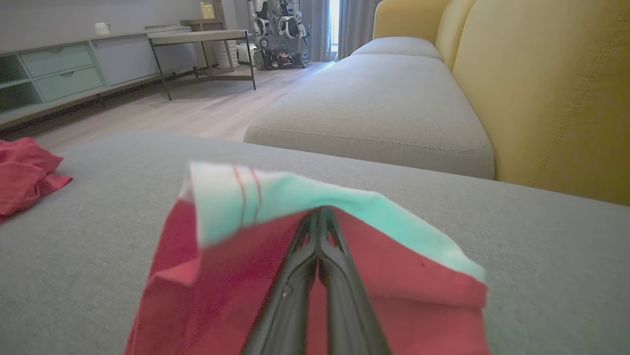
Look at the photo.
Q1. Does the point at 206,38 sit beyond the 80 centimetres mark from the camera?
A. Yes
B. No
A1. A.

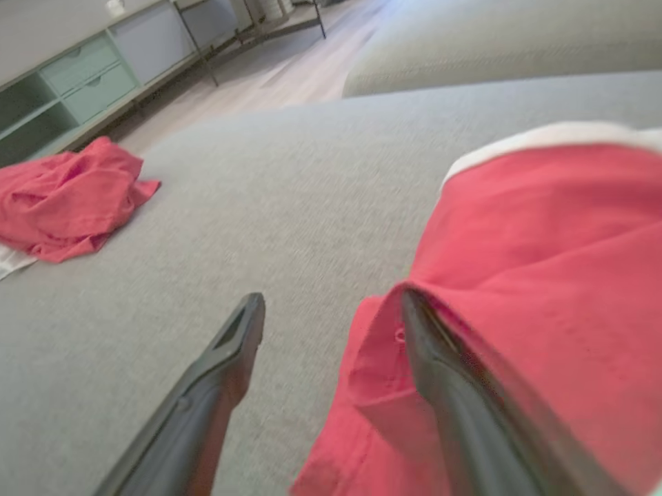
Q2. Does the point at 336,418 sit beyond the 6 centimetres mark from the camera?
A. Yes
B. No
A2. A.

